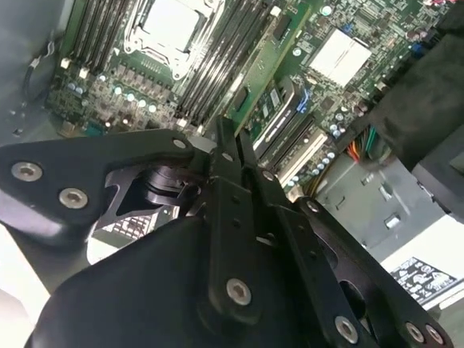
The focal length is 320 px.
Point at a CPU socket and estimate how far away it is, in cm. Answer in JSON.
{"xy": [175, 15], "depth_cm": 29.7}
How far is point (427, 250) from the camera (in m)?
0.24
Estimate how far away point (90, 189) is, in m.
0.08
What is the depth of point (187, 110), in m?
0.35
